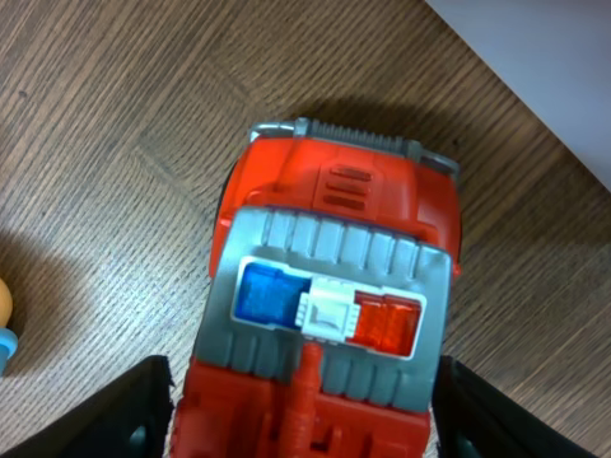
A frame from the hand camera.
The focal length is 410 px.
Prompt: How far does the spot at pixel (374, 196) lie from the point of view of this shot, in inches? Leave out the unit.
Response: 3.3

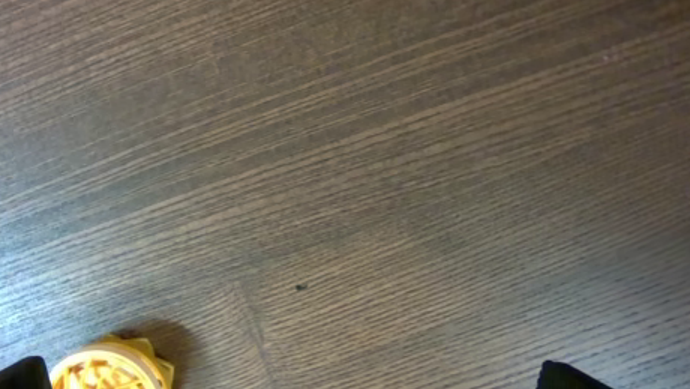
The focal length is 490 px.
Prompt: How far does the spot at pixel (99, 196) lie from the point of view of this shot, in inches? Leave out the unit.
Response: 8.2

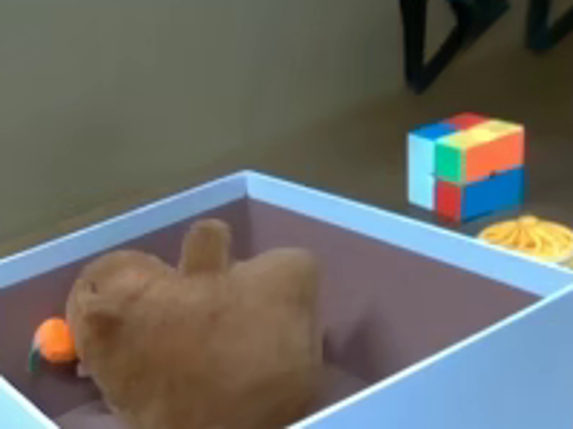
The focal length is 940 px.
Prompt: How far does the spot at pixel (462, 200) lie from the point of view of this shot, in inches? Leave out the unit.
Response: 24.8

